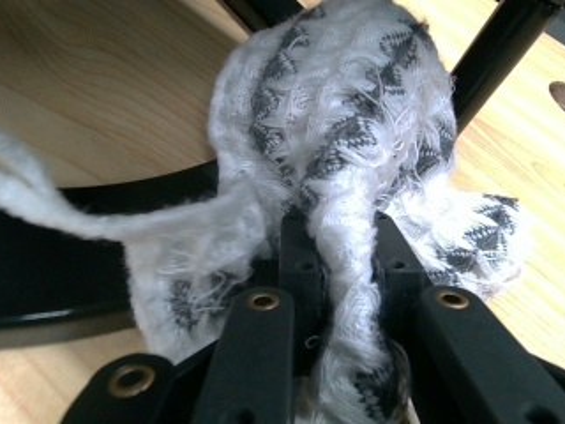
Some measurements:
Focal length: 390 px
For the surface at x=18, y=69 and the surface at x=267, y=66, which is farther from the camera? surface at x=18, y=69
The surface at x=267, y=246 closer than 0.2 m to the lens? Yes.
Tell me the distance from the camera to the surface at x=537, y=119. (Unit: metres) Number only. 0.220
Please tell me the depth of the surface at x=361, y=151 as seen from the camera. (Unit: metres) Number only. 0.083
